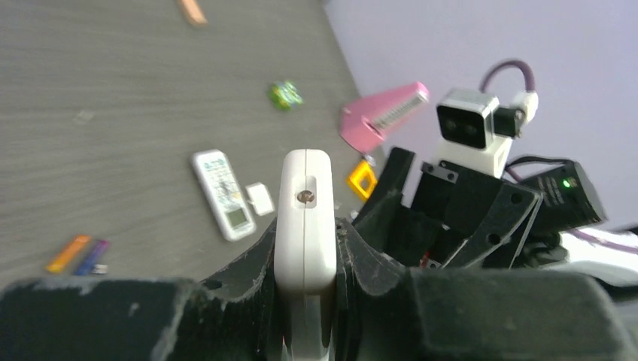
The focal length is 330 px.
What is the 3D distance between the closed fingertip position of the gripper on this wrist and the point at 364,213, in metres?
0.129

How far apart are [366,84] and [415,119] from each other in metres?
0.176

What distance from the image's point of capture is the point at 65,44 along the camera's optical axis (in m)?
0.399

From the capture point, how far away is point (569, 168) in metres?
0.270

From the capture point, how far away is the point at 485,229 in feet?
0.722

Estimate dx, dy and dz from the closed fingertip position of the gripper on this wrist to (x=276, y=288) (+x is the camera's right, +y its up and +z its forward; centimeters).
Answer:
(-0.9, -1.3, -5.4)

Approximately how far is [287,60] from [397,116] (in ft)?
0.906

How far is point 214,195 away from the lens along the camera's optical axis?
455 mm

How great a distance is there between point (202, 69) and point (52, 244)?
337 millimetres

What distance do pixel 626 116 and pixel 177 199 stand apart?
823 millimetres

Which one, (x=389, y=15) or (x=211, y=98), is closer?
(x=211, y=98)

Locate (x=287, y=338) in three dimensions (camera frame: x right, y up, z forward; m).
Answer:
(-0.010, -0.052, 0.106)

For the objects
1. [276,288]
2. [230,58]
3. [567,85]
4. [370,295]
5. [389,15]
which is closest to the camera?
[370,295]

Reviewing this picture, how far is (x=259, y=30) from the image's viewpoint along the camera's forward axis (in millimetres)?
682

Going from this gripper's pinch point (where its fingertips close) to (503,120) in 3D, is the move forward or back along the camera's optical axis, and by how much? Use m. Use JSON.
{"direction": "forward", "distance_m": 0.092}

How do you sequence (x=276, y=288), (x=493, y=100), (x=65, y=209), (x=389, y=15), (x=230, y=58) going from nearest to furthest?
1. (x=276, y=288)
2. (x=493, y=100)
3. (x=65, y=209)
4. (x=230, y=58)
5. (x=389, y=15)

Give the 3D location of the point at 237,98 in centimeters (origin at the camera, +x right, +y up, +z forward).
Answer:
(-14.5, 14.6, 57.4)

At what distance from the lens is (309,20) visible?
84.8 cm

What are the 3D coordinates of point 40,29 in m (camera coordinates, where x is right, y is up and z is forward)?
(-0.333, 0.181, 0.384)

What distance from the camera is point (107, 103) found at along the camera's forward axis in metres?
0.411

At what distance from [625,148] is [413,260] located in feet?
2.125

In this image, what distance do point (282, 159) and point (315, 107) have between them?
0.626 feet

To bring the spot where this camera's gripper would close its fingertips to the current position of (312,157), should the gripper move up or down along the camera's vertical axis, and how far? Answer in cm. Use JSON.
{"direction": "up", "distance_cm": 2.7}

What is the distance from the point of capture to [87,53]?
1.357 feet

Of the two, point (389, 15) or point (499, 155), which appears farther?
point (389, 15)

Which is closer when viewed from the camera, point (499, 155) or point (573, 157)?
point (499, 155)

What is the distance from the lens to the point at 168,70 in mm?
493
